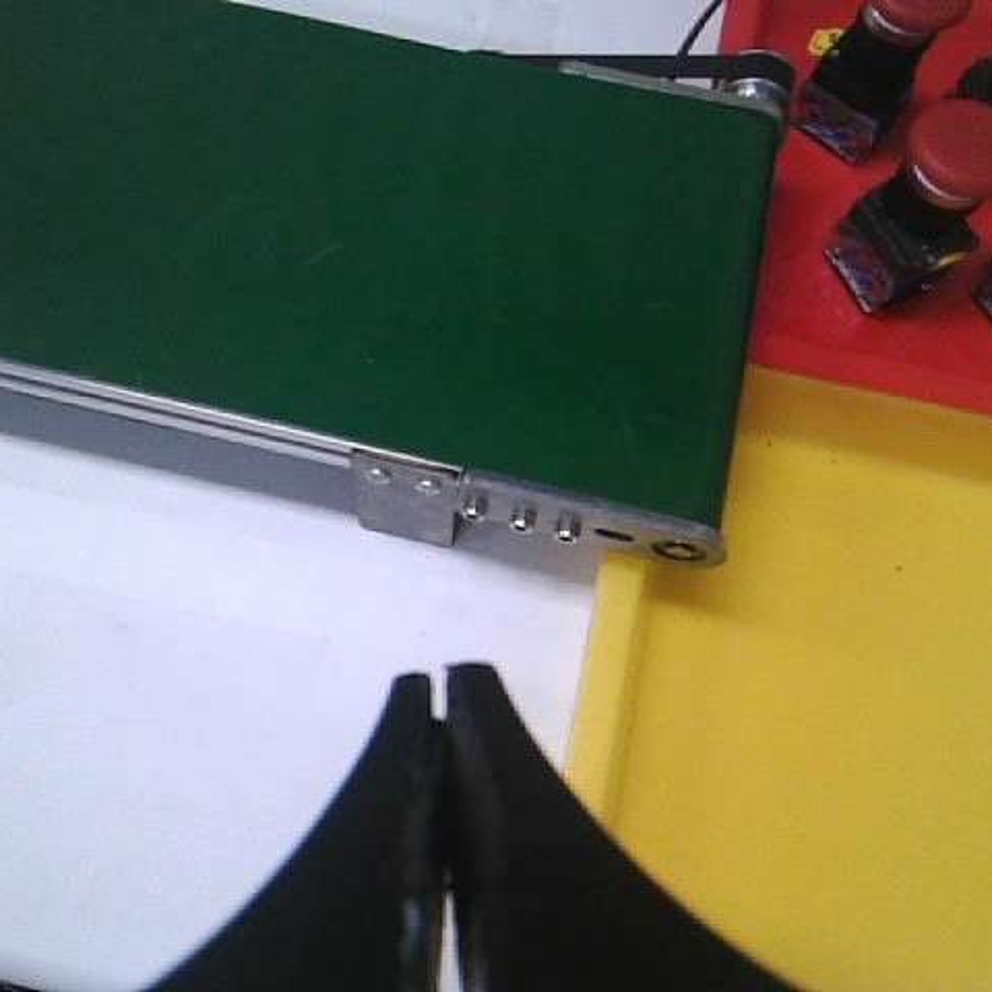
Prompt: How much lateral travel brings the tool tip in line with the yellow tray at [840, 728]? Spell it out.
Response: Right by thirteen centimetres

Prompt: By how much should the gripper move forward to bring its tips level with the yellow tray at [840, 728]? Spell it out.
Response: Nineteen centimetres

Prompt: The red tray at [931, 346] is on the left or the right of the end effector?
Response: Right

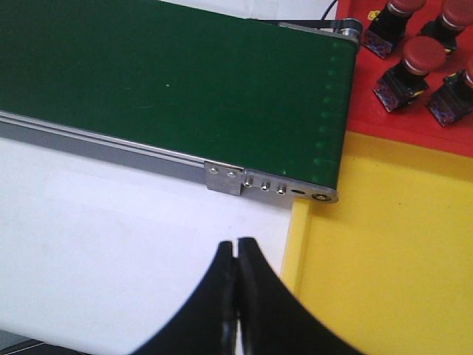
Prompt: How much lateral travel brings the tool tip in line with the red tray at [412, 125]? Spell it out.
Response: Right by nineteen centimetres

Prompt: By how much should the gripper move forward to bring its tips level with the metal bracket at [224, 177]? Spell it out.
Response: Twenty centimetres

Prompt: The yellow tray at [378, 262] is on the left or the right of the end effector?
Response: Right

